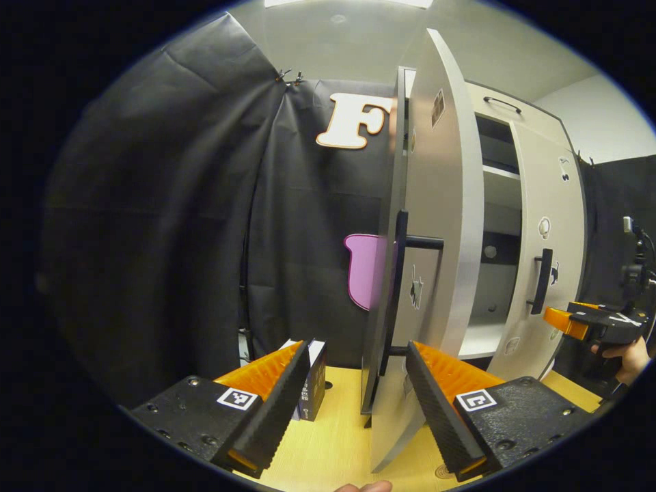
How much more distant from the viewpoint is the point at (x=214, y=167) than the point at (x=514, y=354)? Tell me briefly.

Looks like 18.8 cm.

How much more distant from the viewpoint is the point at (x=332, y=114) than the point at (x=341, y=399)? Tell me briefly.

Looks like 12.4 cm.

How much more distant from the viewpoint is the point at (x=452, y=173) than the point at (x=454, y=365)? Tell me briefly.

Looks like 3.5 cm.

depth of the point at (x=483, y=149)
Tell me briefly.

The camera is 47.9 cm from the point at (x=483, y=149).

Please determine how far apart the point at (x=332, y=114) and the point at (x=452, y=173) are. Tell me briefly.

roughly 73.2 cm

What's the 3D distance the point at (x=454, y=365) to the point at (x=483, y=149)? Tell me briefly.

69.5 cm

